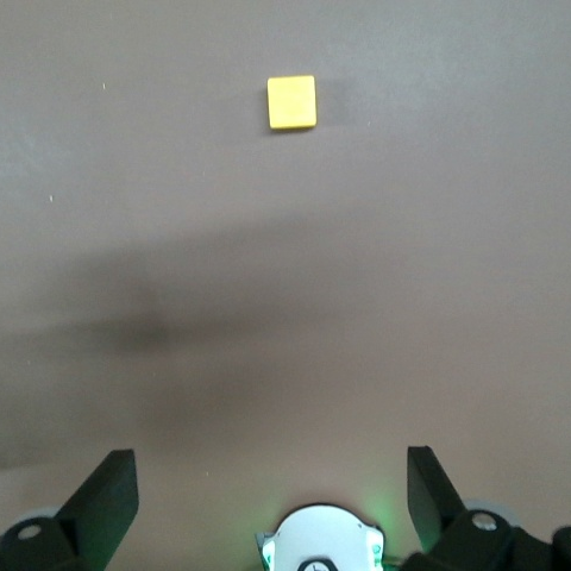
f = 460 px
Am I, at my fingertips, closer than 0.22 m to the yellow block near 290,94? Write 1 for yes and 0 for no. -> 0
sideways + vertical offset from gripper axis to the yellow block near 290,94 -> 0.001 m to the right; 0.225 m up
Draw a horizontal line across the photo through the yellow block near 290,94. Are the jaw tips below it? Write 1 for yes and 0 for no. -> 1
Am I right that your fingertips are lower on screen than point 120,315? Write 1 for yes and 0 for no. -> 1
